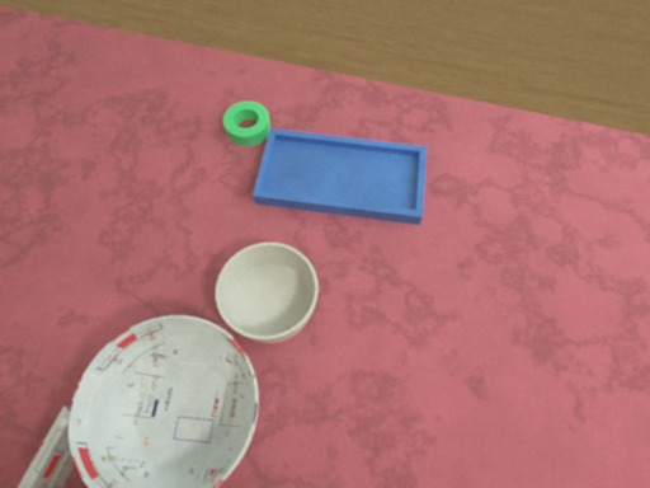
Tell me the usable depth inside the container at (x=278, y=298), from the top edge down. 37 millimetres
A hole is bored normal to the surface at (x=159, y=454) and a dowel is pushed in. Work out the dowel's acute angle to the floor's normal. 1 deg
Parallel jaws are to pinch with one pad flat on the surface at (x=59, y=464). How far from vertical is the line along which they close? 90 deg
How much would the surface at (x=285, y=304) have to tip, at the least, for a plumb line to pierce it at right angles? 0 deg
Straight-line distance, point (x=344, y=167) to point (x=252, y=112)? 144 millimetres
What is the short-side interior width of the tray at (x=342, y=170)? 83 millimetres
